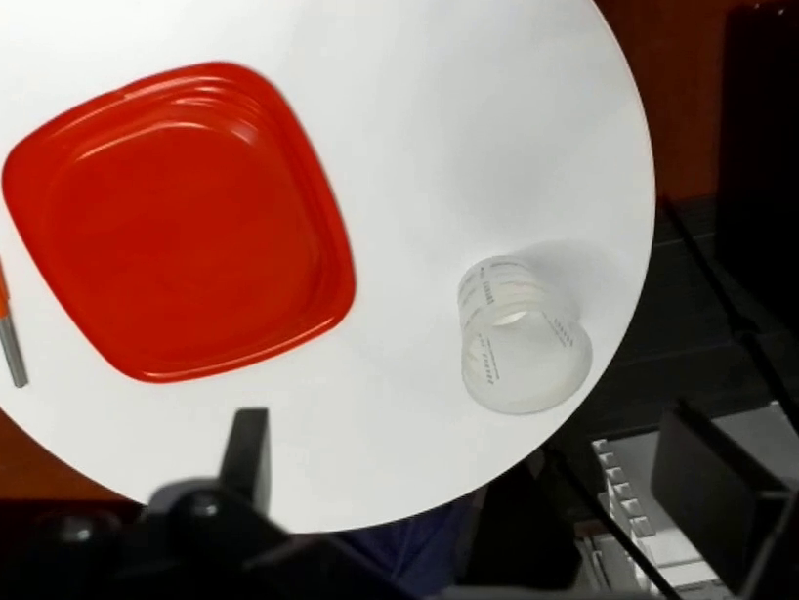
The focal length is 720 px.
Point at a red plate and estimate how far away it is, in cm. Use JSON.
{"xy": [184, 226], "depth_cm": 57.5}
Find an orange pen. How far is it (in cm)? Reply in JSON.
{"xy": [0, 316], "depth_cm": 63.5}
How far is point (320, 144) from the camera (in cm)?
55.4
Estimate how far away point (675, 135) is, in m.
1.314
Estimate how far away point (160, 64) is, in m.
0.523
